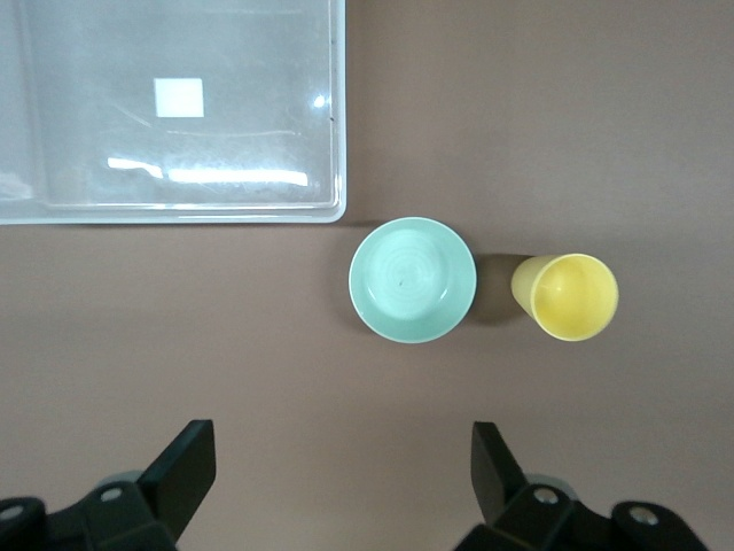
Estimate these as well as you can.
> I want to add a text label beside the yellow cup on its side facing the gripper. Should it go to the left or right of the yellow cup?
Left
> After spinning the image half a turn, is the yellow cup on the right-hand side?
No
